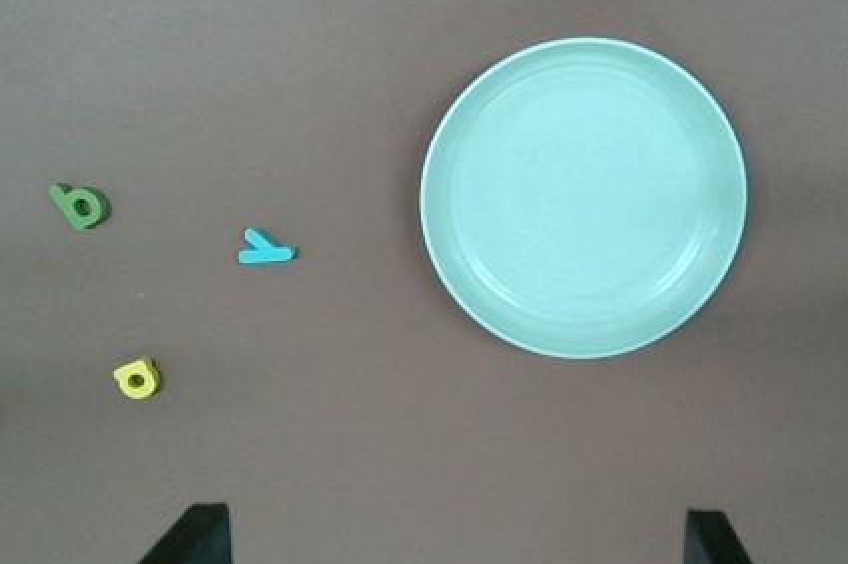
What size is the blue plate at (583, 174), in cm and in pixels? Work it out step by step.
Real size ≈ 19.7 cm
Edge pixels: (422, 198), (745, 198)
Apparent size = 745 − 422 = 323 px
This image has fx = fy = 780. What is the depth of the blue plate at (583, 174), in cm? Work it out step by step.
Distance from the camera = focal length × real size / apparent size = 780 × 19.7 / 323 = 47.6 cm
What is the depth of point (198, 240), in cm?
50.0
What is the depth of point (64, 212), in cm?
48.9
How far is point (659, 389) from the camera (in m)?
0.526
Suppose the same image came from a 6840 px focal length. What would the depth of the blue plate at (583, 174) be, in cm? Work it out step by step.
Distance from the camera = focal length × real size / apparent size = 6840 × 19.7 / 323 = 417.2 cm
